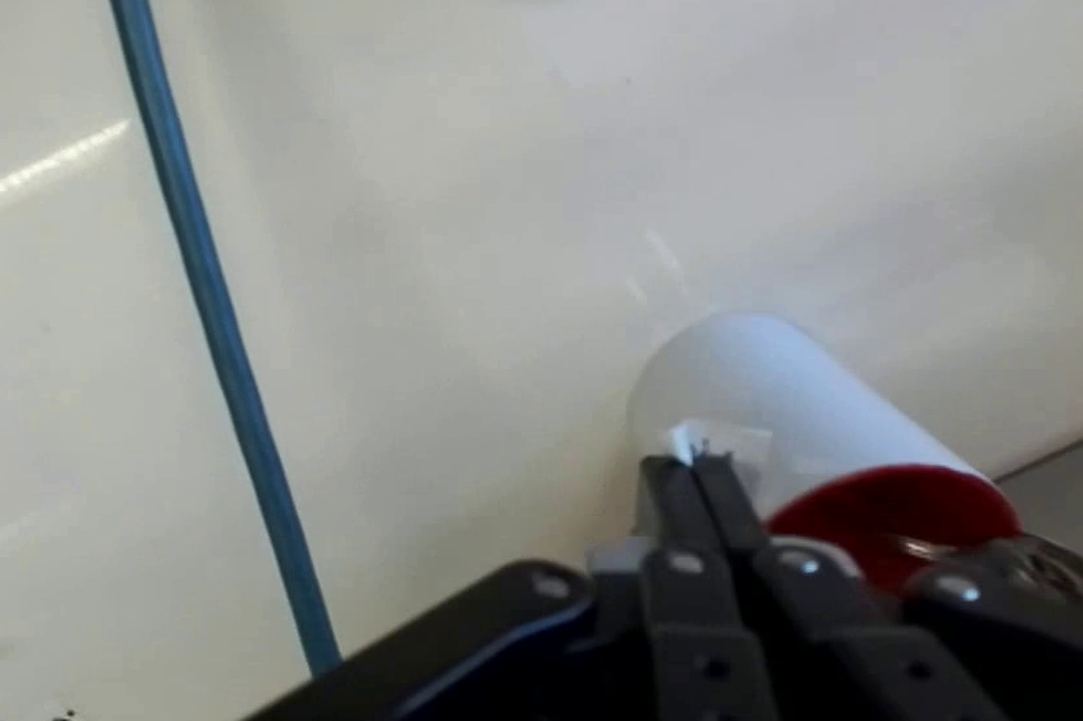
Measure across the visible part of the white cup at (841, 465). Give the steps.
Physical size ≈ 11.5 cm
Endpoints: (658, 353), (972, 545)
Size in pixels = √((972 - 658)² + (545 - 353)²) = 368 px
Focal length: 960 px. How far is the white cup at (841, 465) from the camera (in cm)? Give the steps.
Distance from the camera = focal length × physical size / size in pixels = 960 × 11.5 / 368 = 30.0 cm
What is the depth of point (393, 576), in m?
0.374
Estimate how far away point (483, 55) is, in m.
0.277
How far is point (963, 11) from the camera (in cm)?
29.0
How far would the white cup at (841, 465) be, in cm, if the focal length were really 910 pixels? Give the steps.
Distance from the camera = focal length × physical size / size in pixels = 910 × 11.5 / 368 = 28.4 cm
